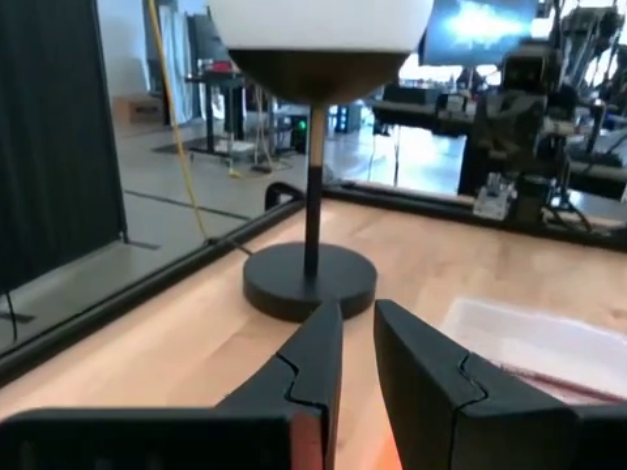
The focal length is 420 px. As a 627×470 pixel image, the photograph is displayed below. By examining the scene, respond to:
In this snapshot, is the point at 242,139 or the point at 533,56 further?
the point at 242,139

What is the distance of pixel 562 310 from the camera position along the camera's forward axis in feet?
1.564

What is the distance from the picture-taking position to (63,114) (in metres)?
2.100

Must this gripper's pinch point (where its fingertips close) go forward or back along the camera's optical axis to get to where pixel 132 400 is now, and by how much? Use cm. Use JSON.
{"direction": "forward", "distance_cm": 21.1}

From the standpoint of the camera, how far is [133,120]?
471.0cm

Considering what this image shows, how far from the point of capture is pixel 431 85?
1233 mm

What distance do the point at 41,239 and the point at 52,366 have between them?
2.082 metres

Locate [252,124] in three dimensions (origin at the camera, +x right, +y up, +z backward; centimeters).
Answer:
(-63.5, 114.9, -442.3)

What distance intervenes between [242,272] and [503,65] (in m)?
0.410

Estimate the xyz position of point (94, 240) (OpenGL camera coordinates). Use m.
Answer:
(-1.235, -0.034, -2.380)

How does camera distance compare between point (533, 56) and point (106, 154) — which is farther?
point (106, 154)

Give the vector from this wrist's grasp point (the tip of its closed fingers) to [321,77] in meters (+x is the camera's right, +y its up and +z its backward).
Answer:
(-0.004, 0.149, -0.239)

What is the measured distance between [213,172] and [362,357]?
3.881 metres

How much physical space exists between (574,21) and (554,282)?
0.395 meters

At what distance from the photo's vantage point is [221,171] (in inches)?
162.64

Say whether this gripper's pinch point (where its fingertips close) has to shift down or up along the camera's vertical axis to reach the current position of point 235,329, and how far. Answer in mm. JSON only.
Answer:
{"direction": "down", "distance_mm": 72}

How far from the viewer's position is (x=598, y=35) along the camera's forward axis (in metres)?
0.624

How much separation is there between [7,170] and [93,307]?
6.298 feet

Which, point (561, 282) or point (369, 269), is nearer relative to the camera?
point (369, 269)

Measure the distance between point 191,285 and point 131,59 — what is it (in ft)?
16.014

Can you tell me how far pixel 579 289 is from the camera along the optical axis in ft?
1.728

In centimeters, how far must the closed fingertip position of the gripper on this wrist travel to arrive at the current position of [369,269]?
39.0

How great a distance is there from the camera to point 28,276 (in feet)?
6.746

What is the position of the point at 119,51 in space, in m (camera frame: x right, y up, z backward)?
(-2.018, 1.906, -4.391)

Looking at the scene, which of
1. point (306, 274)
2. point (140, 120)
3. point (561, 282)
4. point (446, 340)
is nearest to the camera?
point (446, 340)

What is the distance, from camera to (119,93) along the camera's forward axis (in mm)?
4506

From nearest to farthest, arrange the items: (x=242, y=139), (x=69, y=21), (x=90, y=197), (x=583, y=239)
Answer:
1. (x=583, y=239)
2. (x=69, y=21)
3. (x=90, y=197)
4. (x=242, y=139)
